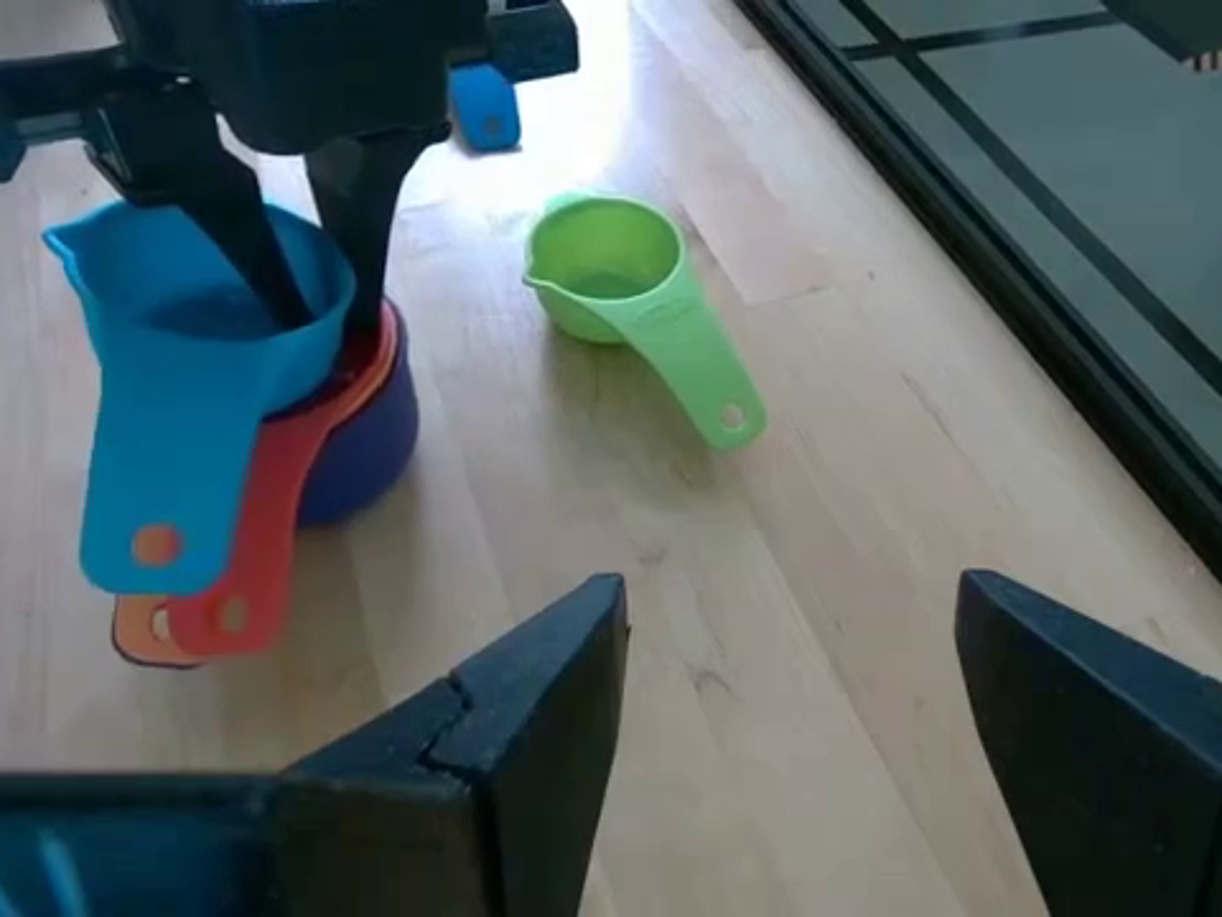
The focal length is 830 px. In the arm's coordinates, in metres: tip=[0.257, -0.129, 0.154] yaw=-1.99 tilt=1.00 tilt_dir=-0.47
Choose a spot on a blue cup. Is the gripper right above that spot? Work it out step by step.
Blue cup: at (204, 365)
Where the gripper would land: (699, 858)
Error right in the image ≈ -0.141 m
Error up in the image ≈ 0.099 m
Image right, in the arm's axes = (cos(yaw), sin(yaw)) = (cos(-1.99), sin(-1.99)) = (-0.407, -0.913)
Image up, in the arm's axes = (-sin(yaw), cos(yaw)) = (0.913, -0.407)
Move = error right × image right + error up × image up = -0.141 × (-0.407, -0.913) + 0.099 × (0.913, -0.407) = (0.148, 0.088) m
Goal = tip + move = (0.257, -0.129) + (0.148, 0.088) = (0.405, -0.041) m
Length of the move = √(0.148² + 0.088²) = 0.172 m
Lined up (within 0.02 m)? 0.172 ≥ 0.02, so no
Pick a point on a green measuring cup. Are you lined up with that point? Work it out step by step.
Green measuring cup: at (612, 278)
Where the gripper would land: (699, 858)
Error right in the image ≈ -0.043 m
Error up in the image ≈ 0.237 m
Image right, in the arm's axes = (cos(yaw), sin(yaw)) = (cos(-1.99), sin(-1.99)) = (-0.407, -0.913)
Image up, in the arm's axes = (-sin(yaw), cos(yaw)) = (0.913, -0.407)
Move = error right × image right + error up × image up = -0.043 × (-0.407, -0.913) + 0.237 × (0.913, -0.407) = (0.234, -0.057) m
Goal = tip + move = (0.257, -0.129) + (0.234, -0.057) = (0.491, -0.186) m
Length of the move = √(0.234² + (-0.057)²) = 0.241 m
Lined up (within 0.02 m)? 0.241 ≥ 0.02, so no
